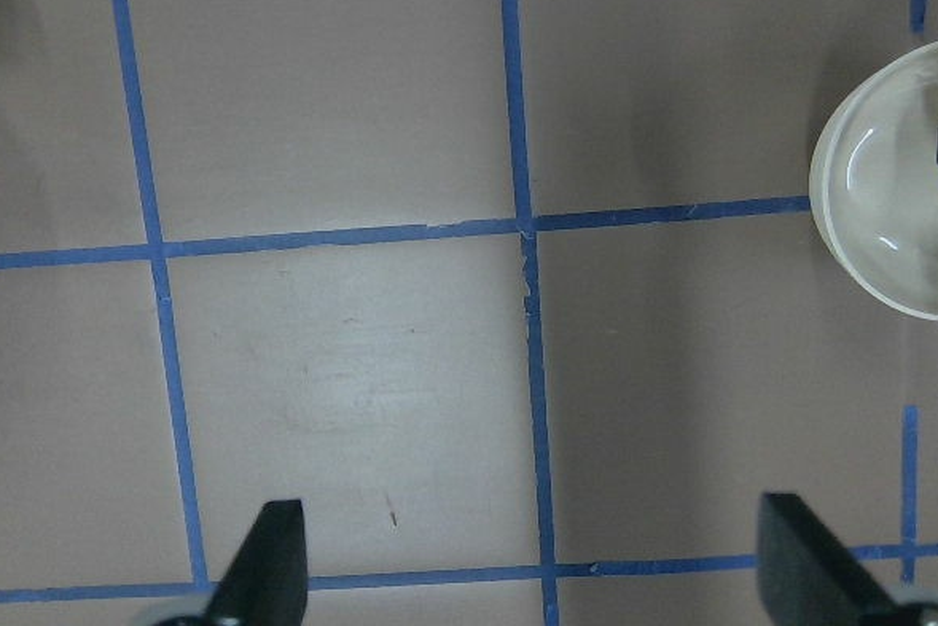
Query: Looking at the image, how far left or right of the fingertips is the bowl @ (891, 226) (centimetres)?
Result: 24.8 centimetres to the right.
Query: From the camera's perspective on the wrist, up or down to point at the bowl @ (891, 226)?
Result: Up.
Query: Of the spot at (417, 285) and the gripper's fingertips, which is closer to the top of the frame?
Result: The spot at (417, 285).
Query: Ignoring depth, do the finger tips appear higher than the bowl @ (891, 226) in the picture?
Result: No.
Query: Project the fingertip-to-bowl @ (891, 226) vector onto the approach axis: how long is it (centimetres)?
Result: 30.7 centimetres.
